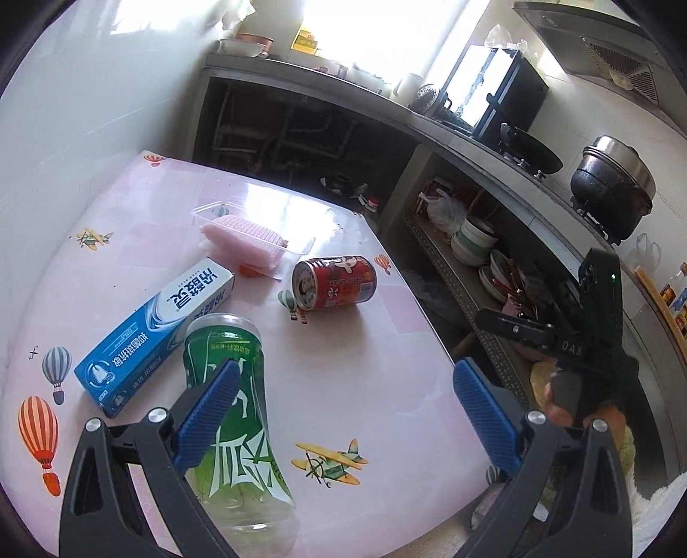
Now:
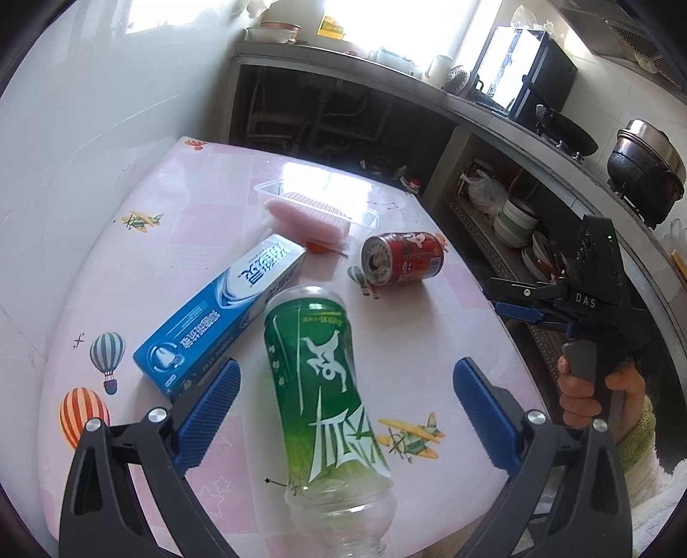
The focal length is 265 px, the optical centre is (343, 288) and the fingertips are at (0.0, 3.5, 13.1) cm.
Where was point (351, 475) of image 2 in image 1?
[244, 495]
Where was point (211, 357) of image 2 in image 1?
[140, 376]
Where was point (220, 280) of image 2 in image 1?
[150, 304]
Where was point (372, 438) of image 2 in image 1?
[271, 462]
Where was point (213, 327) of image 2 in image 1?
[140, 348]
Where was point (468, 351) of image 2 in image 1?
[400, 376]
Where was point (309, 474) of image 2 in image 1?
[209, 490]
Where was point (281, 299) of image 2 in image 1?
[197, 325]
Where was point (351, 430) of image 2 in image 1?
[249, 454]
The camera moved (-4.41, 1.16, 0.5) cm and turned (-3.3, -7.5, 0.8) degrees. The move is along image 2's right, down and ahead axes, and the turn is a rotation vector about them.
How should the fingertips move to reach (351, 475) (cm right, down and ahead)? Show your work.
In image 1: (244, 495)
Lens distortion: too large to triangulate
Depth ≈ 11.9 cm
Right of the camera ≈ 0.4 cm
Down from the camera ≈ 10.2 cm
From the fingertips = (right, down, depth) − fingertips = (0.4, 10.2, 11.9) − (0.0, 3.5, 13.1) = (0.4, 6.7, -1.2) cm
Is that point where the fingertips would close? no
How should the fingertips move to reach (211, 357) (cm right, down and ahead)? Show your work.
In image 1: (140, 376)
Lens distortion: too large to triangulate
Depth ≈ 19.0 cm
Right of the camera ≈ -10.7 cm
Down from the camera ≈ 5.5 cm
From the fingertips = (right, down, depth) − fingertips = (-10.7, 5.5, 19.0) − (0.0, 3.5, 13.1) = (-10.7, 2.0, 5.9) cm
Is that point where the fingertips would close? no
